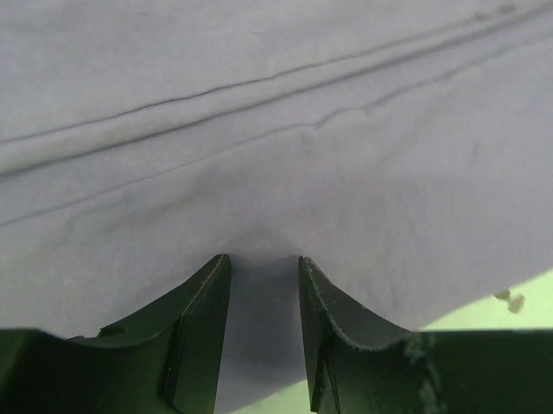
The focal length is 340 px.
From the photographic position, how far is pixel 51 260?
0.142 metres

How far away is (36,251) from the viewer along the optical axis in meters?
0.141

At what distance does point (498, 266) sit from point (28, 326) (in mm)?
224

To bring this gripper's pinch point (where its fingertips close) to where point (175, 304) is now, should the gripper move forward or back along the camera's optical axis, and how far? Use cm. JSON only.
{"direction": "back", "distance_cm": 5.7}

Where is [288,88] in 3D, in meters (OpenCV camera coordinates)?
(0.003, -0.055, 0.152)

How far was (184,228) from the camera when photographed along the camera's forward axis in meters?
0.149

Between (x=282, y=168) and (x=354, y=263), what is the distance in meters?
0.057

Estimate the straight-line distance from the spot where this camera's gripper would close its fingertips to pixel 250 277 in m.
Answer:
0.013

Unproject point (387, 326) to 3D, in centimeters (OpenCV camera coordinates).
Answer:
(2.4, 2.7, 7.6)

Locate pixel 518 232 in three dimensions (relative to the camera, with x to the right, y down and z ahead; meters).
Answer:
(0.122, 0.012, 0.172)

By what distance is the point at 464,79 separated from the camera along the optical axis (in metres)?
0.166

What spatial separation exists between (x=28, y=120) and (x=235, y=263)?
0.104 meters

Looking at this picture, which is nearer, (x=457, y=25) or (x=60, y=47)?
(x=60, y=47)

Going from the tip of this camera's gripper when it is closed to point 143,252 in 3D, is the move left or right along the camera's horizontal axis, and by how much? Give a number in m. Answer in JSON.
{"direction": "left", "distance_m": 0.053}

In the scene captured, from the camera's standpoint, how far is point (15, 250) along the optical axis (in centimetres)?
13.9

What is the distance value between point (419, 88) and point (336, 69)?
0.043m

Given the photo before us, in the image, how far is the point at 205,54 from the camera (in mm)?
146

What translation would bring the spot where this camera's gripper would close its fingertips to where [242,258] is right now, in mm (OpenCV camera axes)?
(-10, -2, 7)

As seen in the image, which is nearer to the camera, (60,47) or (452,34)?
(60,47)

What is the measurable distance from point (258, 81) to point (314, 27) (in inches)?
1.39

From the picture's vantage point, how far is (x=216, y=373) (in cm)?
11.8

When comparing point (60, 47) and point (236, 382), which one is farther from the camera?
point (236, 382)

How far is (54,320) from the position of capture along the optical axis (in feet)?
0.467

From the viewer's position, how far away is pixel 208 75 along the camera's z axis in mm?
147

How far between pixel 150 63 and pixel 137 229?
7.2cm
